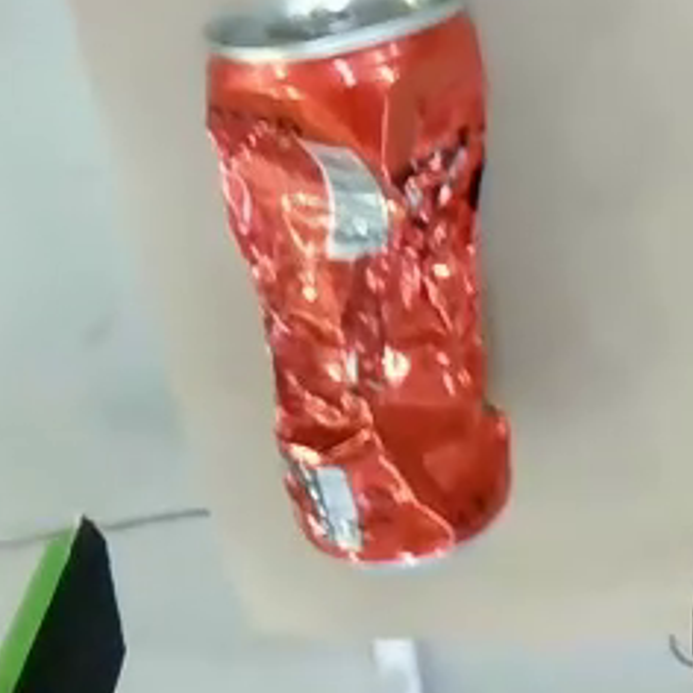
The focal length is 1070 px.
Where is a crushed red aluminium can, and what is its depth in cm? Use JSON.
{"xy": [345, 83], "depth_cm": 18.4}
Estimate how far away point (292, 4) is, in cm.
22.2
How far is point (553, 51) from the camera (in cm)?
22.0
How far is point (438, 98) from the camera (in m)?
0.193
